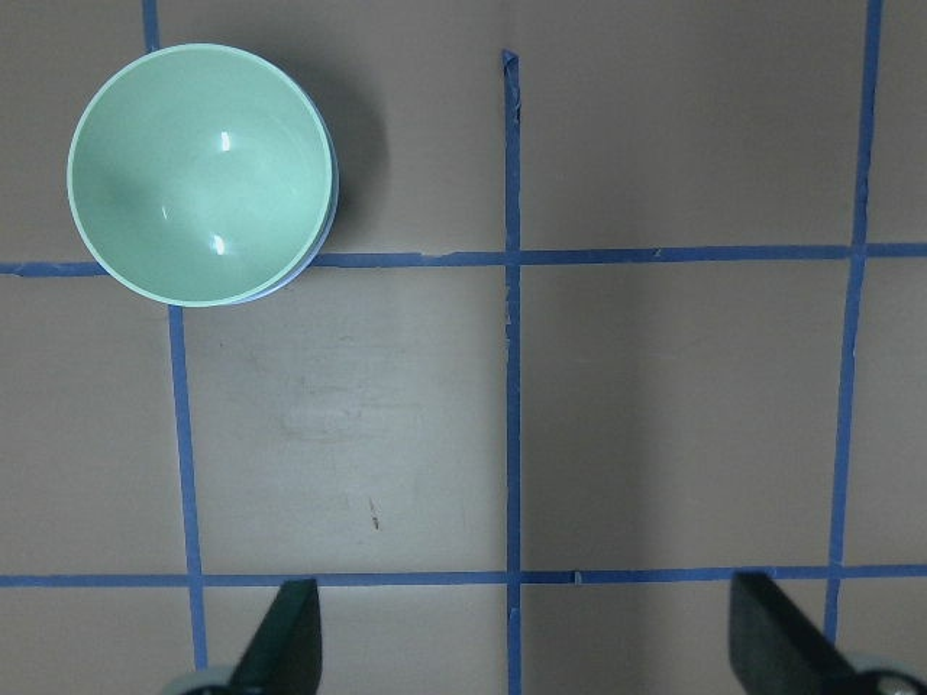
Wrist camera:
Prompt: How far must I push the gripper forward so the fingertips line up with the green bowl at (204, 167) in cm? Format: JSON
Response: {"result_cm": 30.3}

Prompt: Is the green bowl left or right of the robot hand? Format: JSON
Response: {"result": "left"}

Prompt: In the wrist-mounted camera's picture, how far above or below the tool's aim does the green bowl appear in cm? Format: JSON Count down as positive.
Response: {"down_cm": -14.6}

